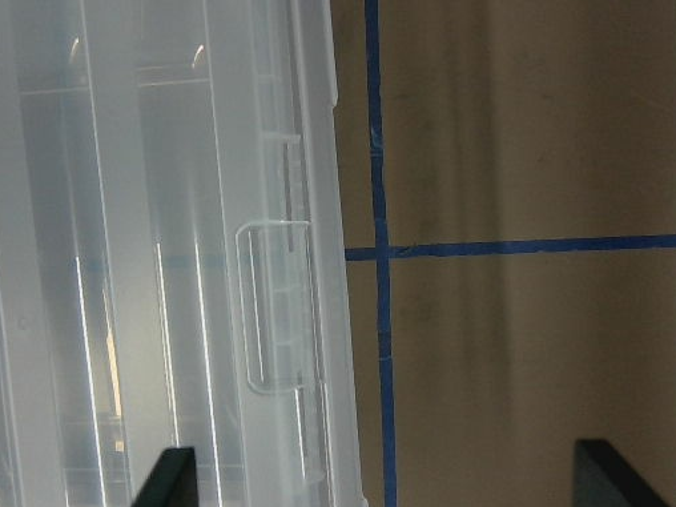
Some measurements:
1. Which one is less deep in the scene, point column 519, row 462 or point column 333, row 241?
Point column 333, row 241.
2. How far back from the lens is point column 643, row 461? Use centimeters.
49.8 cm.
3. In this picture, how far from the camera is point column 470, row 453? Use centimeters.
50.5 cm.
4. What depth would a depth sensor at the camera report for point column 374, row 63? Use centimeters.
47.4 cm.
